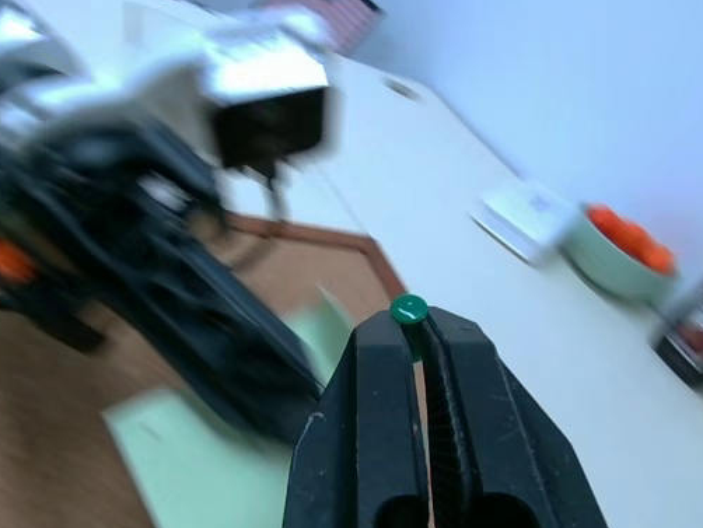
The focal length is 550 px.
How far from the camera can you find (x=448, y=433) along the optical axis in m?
0.069

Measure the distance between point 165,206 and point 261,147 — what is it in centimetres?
3.8

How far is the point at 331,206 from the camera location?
17.62 inches

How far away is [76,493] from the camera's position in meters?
0.175

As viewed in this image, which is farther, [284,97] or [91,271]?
[284,97]

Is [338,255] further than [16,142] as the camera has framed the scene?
Yes

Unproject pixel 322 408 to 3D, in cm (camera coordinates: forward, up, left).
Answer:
(7.1, -1.9, 0.4)

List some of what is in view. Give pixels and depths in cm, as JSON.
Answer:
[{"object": "green pushpin", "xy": [408, 313], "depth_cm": 9.6}]

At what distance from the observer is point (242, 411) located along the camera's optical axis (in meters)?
0.139

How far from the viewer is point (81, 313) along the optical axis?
0.157m

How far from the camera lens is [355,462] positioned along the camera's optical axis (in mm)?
61

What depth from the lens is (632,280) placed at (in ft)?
1.866

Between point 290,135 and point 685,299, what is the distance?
1.948 ft

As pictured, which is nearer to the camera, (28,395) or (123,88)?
(123,88)

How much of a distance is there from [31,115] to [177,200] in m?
0.041

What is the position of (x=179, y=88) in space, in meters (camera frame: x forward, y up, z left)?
(0.155, 0.049, 0.048)

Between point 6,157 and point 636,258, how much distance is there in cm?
60.8

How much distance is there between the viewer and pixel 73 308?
15.5 cm
